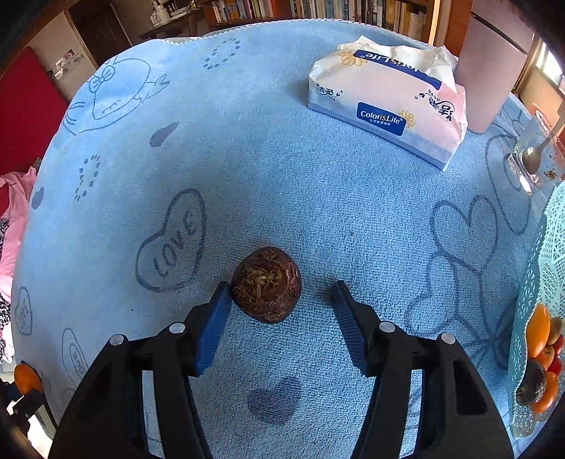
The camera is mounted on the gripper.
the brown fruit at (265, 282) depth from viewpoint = 10.7 centimetres
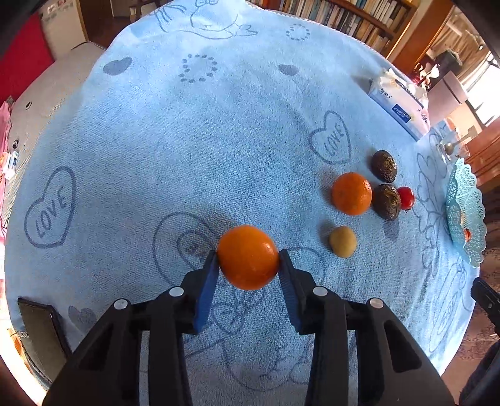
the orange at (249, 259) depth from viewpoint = 10.6 centimetres
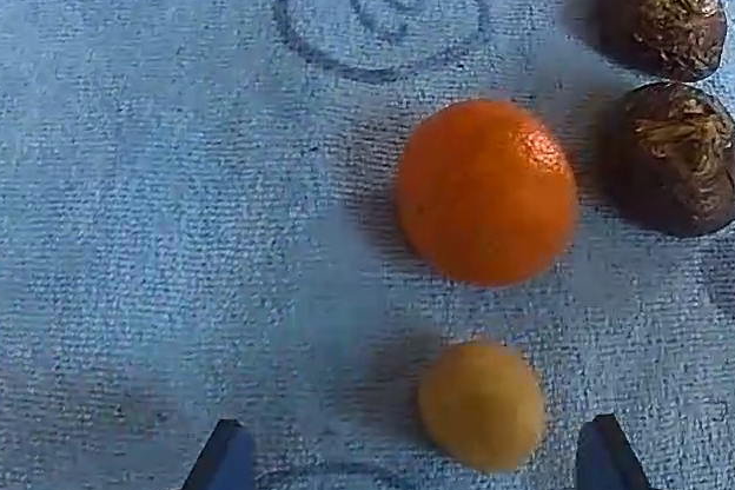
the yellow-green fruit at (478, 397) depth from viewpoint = 13.9 centimetres
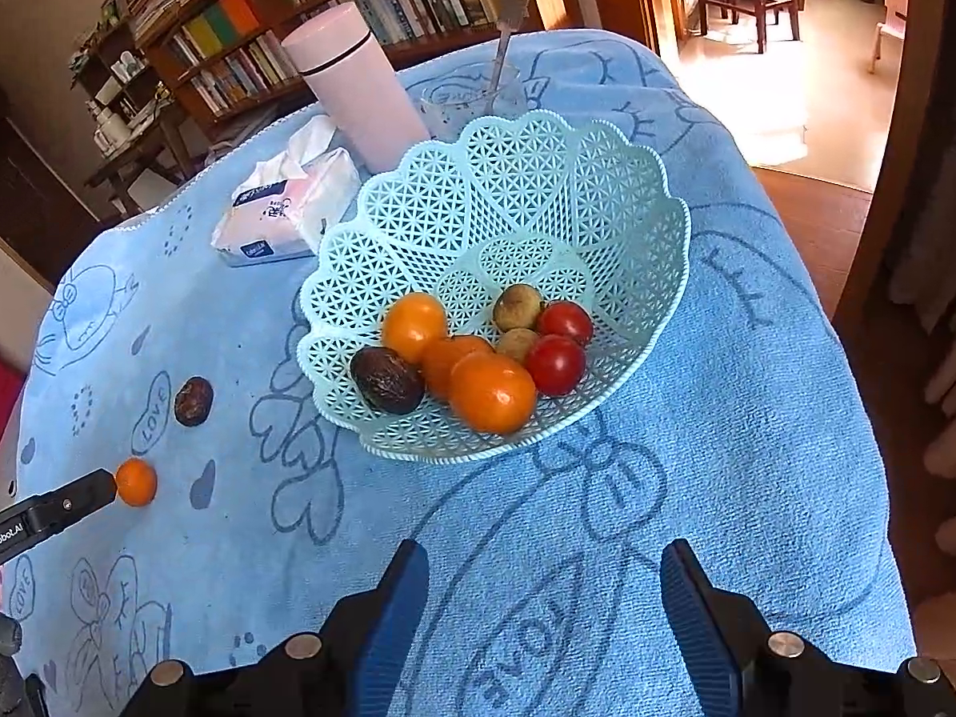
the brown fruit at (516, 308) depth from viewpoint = 24.8 centimetres
